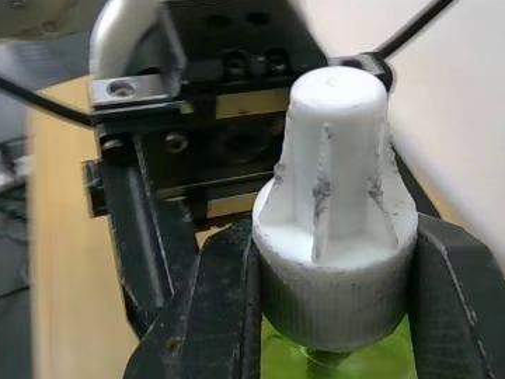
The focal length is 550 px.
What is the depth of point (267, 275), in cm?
8.4
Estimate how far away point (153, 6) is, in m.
0.141
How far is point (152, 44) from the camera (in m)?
0.146
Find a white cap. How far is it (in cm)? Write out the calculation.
Position in the image: (334, 218)
Endpoints: (316, 348), (357, 69)
Size in the image = √((357 − 316)² + (348 − 69)²) = 282 px
Real size ≈ 4.4 cm
Depth = focal length × real size ÷ size in the image = 550 × 4.4 ÷ 282 = 8.6 cm
